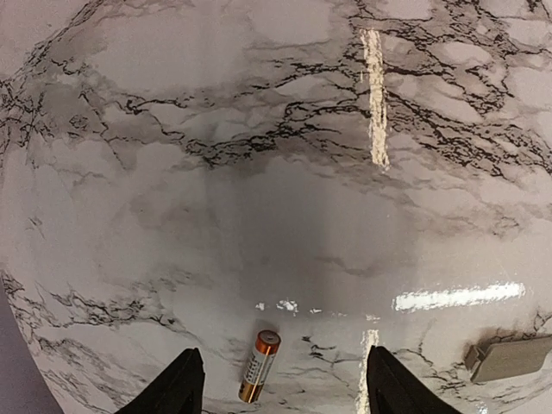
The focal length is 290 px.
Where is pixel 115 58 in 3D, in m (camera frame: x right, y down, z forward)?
(-0.076, -0.071, 0.105)

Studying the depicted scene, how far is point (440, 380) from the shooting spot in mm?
115

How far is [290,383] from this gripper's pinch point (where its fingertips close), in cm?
4.6

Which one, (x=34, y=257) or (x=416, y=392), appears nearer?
(x=416, y=392)

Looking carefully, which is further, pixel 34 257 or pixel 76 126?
pixel 34 257

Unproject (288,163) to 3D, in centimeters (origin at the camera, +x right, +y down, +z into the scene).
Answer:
(0.3, -1.8, 10.4)

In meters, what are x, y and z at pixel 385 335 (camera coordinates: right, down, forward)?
(0.045, 0.053, 0.113)

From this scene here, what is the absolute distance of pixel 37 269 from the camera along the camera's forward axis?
0.143m

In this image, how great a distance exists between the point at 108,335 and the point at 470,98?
216mm

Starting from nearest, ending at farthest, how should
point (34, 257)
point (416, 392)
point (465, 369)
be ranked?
point (416, 392), point (465, 369), point (34, 257)

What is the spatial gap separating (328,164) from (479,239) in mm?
69

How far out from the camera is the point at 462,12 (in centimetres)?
8.0

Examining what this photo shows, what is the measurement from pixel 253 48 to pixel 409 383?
0.397ft

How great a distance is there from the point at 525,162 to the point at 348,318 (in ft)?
0.326

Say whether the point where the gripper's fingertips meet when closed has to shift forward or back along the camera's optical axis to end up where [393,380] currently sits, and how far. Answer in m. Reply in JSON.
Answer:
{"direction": "back", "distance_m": 0.025}

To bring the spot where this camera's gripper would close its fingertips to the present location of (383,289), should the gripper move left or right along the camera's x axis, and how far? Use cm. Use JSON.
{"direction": "right", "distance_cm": 4.0}

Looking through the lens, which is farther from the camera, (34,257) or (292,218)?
(34,257)

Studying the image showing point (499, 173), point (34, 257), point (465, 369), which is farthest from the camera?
point (34, 257)

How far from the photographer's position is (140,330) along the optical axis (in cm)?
13.5

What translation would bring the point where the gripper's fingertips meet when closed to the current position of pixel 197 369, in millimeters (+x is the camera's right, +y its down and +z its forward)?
(-31, 2, -4)

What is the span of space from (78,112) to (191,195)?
7.7 cm

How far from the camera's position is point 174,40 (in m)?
0.100

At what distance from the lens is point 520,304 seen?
100mm

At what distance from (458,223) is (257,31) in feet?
0.349

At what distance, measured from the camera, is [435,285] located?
105 mm

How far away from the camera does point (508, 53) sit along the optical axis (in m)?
0.080

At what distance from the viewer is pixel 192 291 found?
0.123m
